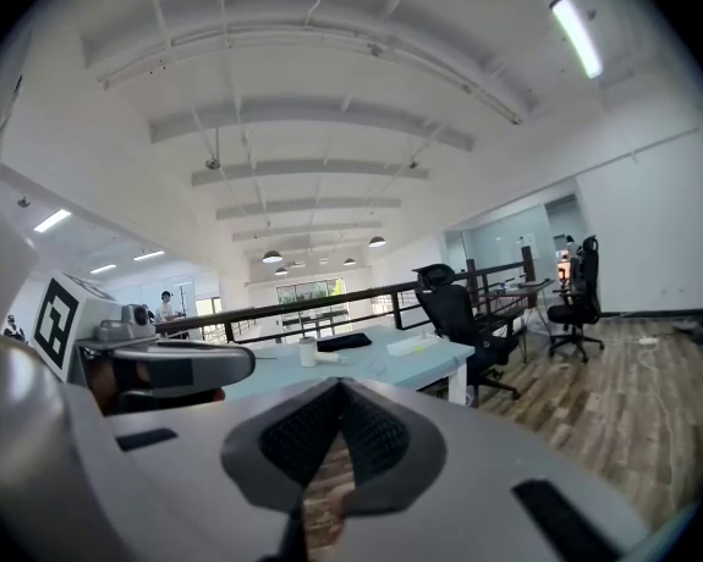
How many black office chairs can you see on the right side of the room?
There are two black office chairs.
Depth estimate for the spot at x=413, y=345, please. Give it in m.
0.72 m
depth of the chair at x=459, y=306
Give it in m.
1.04 m
Camera-to-spot at x=308, y=353 range? Give it in m.
0.71 m
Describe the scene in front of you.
I'm in a bright, white-walled office with a high ceiling crossed by white beams. A pale blue table with a few items on it stands in front of a dark railing, and there are black office chairs on the wood-look floor to the right. Beyond the railing, hanging lamps and large windows are visible.
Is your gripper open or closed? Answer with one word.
Closed
Give the depth of pixel x=438, y=167 relative to the camera. Give it in m.
4.15 m
